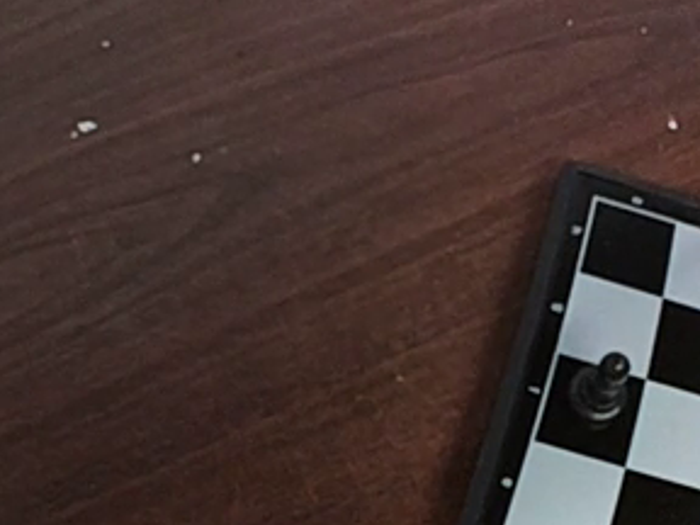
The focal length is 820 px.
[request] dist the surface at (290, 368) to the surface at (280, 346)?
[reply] approx. 0.4 inches
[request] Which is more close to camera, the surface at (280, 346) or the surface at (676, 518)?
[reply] the surface at (676, 518)
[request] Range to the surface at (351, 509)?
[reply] approx. 10.4 inches
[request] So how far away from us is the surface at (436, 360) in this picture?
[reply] approx. 11.3 inches
